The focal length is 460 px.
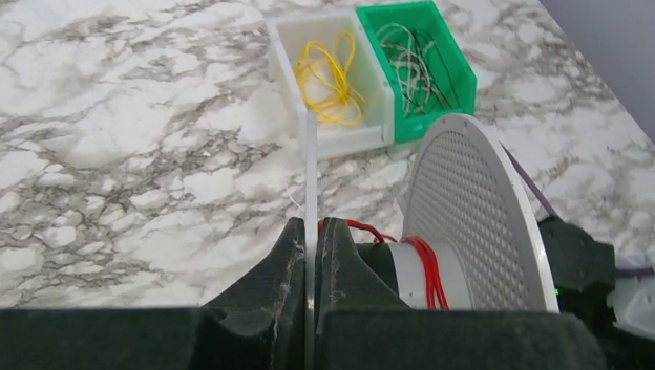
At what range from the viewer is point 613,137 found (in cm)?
68.7

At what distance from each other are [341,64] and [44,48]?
37.5cm

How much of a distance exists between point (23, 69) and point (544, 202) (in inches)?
26.77

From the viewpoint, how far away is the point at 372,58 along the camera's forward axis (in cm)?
55.7

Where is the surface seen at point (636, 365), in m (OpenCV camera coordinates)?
(0.367, 0.214, 0.529)

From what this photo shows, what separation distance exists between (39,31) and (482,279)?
635mm

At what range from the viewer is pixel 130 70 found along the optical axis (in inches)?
22.77

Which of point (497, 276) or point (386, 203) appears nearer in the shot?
point (497, 276)

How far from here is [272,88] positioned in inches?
23.86

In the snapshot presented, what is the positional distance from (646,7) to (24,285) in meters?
0.909

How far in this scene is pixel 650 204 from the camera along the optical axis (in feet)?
2.120

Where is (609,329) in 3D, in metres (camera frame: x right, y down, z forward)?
(0.243, 0.125, 0.384)

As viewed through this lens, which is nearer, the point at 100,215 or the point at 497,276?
the point at 497,276

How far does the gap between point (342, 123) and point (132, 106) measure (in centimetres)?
26.0

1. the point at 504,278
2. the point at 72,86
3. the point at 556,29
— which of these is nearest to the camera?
the point at 504,278

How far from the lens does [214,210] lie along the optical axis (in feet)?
1.716

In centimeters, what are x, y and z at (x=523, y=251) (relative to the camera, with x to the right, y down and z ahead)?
(5.8, 1.9, 13.2)

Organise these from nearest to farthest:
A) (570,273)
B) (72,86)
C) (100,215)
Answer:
1. (570,273)
2. (100,215)
3. (72,86)

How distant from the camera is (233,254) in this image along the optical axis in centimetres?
50.7

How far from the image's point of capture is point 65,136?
1.729ft

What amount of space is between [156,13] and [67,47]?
12.2 cm

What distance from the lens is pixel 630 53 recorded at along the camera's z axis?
0.726 m

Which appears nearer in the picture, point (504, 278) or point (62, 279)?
point (504, 278)
